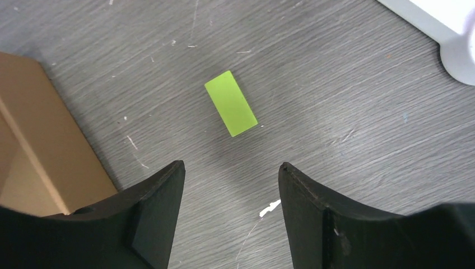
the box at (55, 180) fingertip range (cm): 14.4
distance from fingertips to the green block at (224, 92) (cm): 7.3
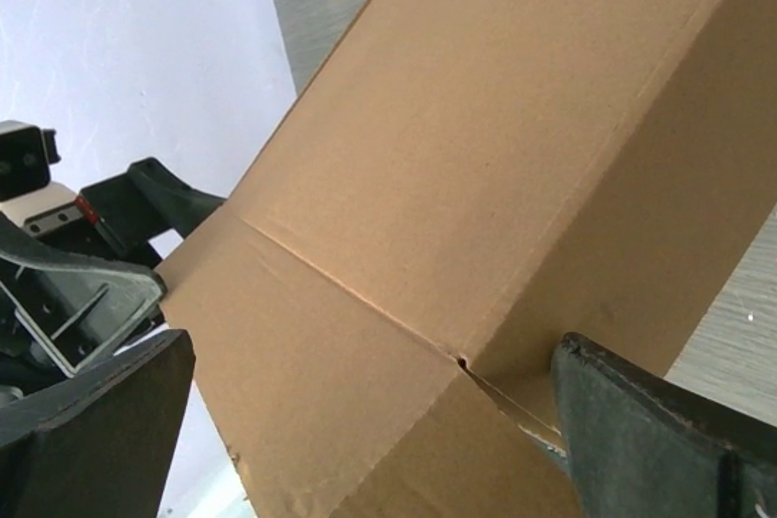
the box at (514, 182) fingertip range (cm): 5.7
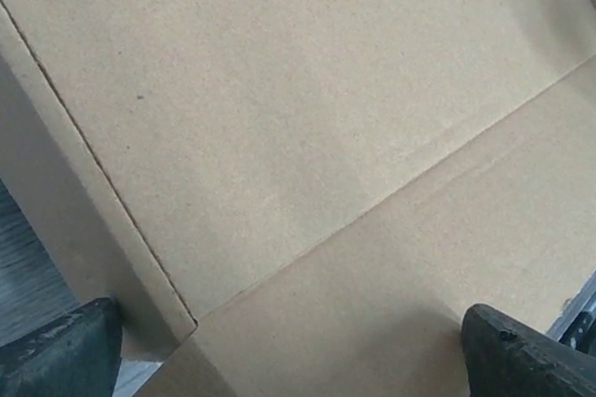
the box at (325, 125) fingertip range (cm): 5.1
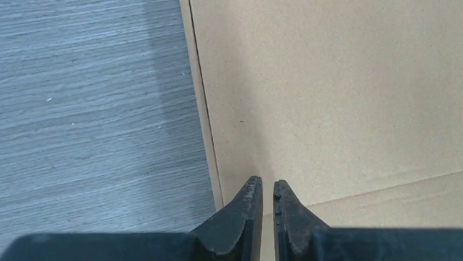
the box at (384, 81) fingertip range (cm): 9.8
